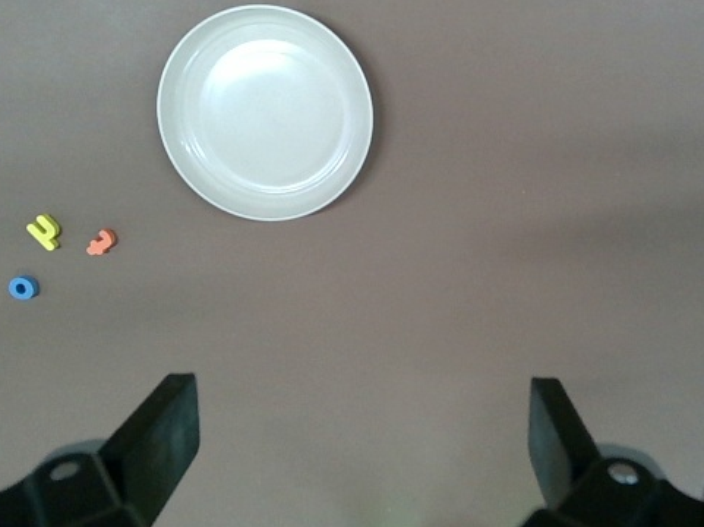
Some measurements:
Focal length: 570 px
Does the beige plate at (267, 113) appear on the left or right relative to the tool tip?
left
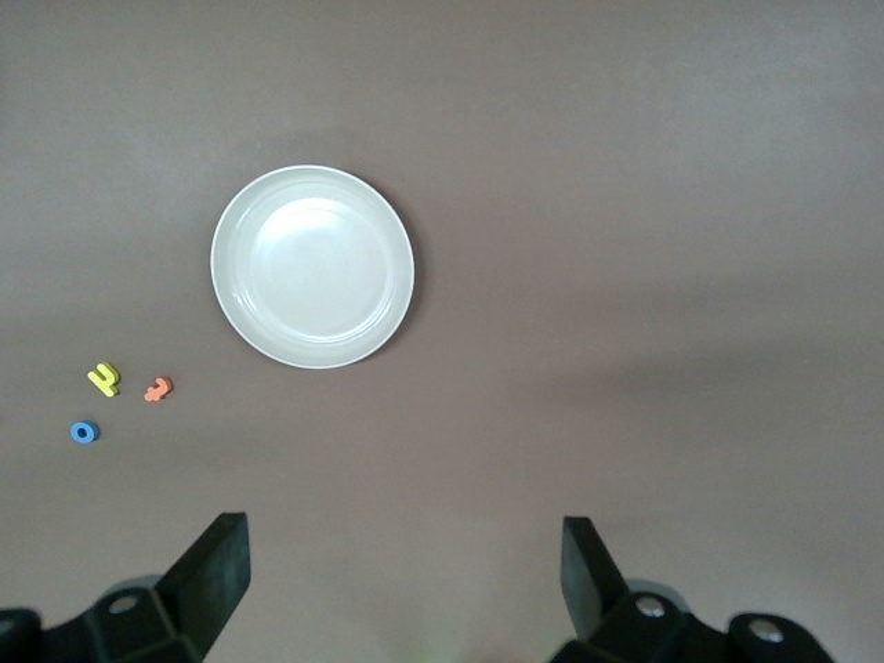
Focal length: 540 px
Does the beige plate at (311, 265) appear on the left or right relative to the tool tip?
left
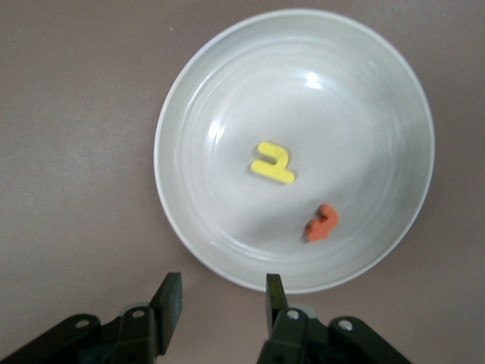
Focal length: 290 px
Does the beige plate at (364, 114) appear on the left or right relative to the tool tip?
right
